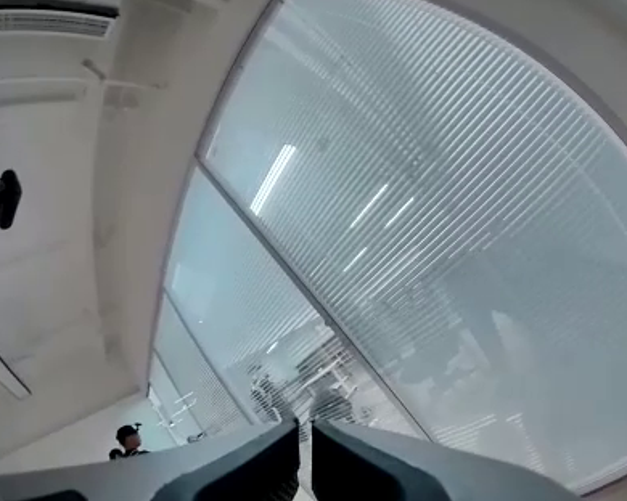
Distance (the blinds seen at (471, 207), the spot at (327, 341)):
636 mm
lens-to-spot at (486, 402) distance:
556 mm
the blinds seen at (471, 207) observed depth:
554 mm
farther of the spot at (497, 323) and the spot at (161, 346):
the spot at (161, 346)
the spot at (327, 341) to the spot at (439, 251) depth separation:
243 mm
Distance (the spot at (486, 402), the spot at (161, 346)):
2424 mm
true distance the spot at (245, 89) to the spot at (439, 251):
937 mm
